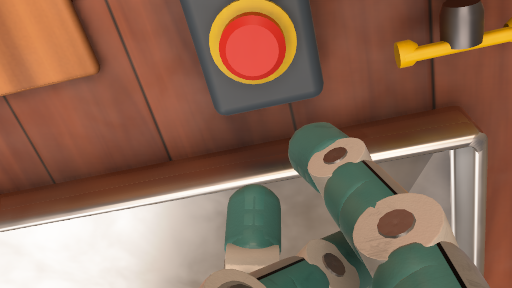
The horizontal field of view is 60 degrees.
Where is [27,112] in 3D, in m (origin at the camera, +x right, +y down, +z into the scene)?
(-0.168, -0.023, 0.324)

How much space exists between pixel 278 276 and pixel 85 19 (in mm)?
252

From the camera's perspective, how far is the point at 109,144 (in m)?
0.34

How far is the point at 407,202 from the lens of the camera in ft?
0.28

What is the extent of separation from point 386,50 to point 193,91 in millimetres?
135

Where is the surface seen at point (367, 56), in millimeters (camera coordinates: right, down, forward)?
(75, -59, 297)

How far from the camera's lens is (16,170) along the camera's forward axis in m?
0.35

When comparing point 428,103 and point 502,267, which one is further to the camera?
point 502,267

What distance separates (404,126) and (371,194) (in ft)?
0.73

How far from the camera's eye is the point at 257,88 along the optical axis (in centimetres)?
26.2

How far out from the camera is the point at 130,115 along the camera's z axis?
12.75 inches

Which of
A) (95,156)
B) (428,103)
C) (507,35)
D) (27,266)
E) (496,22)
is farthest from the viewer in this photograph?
(27,266)

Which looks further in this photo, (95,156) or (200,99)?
(95,156)

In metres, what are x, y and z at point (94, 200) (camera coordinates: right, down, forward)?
(-0.116, 0.041, 0.317)

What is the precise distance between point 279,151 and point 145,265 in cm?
16.9

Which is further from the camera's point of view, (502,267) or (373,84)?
(502,267)

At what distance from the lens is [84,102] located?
31.9 cm

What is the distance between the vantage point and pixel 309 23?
0.24 m

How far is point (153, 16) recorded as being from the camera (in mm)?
286

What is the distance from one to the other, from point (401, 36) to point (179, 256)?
0.25 meters

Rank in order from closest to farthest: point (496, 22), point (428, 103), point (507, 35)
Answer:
point (507, 35) < point (496, 22) < point (428, 103)

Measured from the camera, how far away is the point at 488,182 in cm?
34.8

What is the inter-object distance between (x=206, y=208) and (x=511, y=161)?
0.784ft
